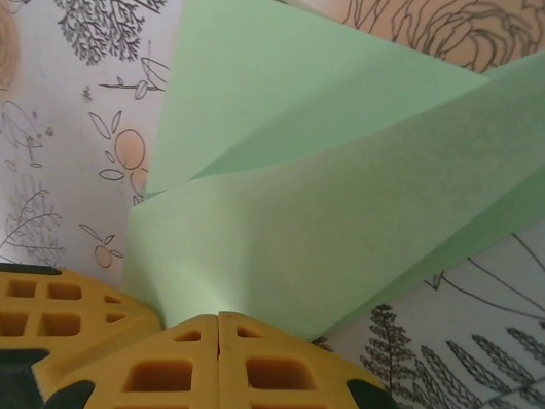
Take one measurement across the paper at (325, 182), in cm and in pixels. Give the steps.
True size ~ 7.1 cm
Endpoints: (158, 145), (476, 216)
Size in pixels = sqrt((476 - 158)**2 + (216 - 145)**2) = 326 px
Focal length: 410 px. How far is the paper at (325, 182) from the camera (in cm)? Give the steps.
Distance from the camera = focal length * true size / size in pixels = 410 * 7.1 / 326 = 8.9 cm
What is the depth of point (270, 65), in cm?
8.0
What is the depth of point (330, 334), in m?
0.09
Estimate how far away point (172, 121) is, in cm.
10.0
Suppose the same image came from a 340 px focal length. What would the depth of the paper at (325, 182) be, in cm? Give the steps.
Distance from the camera = focal length * true size / size in pixels = 340 * 7.1 / 326 = 7.4 cm
